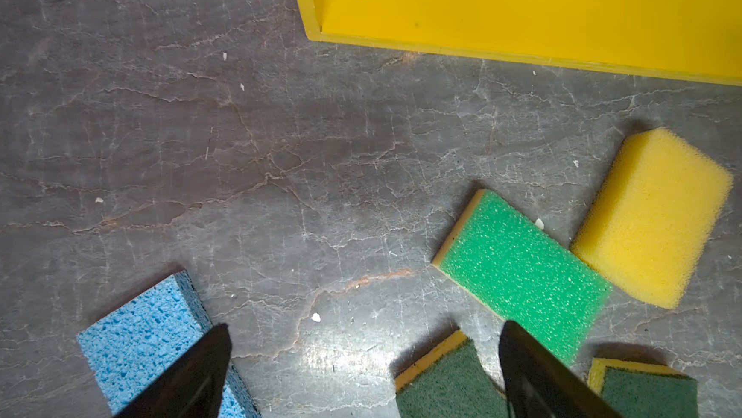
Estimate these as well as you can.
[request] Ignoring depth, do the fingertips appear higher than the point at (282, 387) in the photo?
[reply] Yes.
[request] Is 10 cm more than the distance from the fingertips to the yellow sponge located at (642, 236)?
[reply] no
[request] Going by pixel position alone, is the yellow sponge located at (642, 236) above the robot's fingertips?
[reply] Yes.
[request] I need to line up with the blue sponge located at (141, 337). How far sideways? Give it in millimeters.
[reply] That's 156 mm left.
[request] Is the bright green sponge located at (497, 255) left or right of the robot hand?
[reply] My answer: right.
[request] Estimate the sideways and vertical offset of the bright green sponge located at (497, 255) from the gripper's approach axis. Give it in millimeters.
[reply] The gripper should go 97 mm right and 57 mm down.
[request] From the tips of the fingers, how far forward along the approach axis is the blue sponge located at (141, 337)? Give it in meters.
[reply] About 0.070 m.
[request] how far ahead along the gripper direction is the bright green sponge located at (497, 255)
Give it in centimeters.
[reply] The bright green sponge located at (497, 255): 10.1 cm.
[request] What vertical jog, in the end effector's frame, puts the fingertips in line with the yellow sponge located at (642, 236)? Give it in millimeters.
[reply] The up/down move of the end effector in its own frame that lines it up with the yellow sponge located at (642, 236) is 46 mm down.
